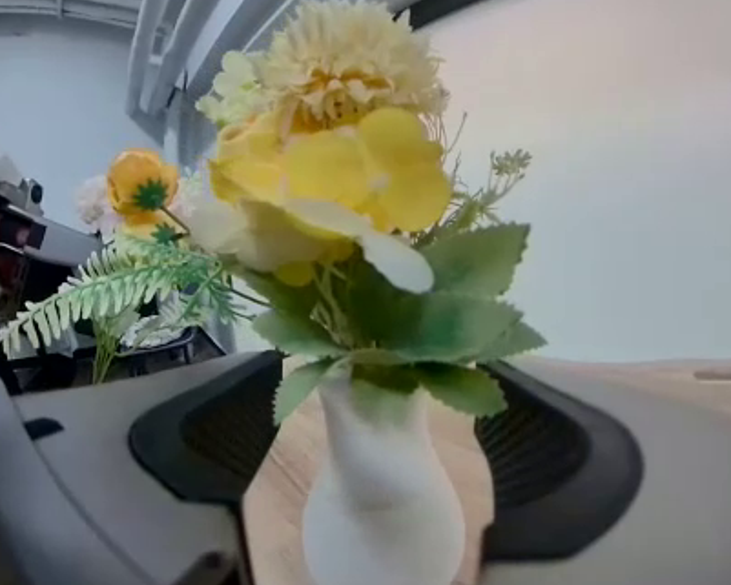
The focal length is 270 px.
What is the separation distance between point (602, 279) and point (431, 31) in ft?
3.235

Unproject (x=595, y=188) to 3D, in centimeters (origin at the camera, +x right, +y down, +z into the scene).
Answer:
(59.1, -23.4, 54.5)

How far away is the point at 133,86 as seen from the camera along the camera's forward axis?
3.995 ft

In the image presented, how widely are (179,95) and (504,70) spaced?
2.197 meters

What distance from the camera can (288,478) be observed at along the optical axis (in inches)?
13.73

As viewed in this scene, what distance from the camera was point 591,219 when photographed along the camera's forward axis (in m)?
0.573

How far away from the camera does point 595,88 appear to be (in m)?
0.453

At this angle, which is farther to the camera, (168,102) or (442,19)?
(168,102)

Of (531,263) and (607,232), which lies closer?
(607,232)

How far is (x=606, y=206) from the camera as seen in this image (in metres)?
0.540

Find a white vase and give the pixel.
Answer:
[376,513]

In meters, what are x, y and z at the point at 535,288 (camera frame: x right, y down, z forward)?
(0.482, 0.007, 0.724)

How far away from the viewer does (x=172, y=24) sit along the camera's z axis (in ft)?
2.951

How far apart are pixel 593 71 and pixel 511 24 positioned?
298 millimetres

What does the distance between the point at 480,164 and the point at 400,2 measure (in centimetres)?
66.9

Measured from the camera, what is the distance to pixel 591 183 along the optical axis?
547 millimetres

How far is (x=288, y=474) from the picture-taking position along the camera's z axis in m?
0.352

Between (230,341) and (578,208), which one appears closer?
(578,208)
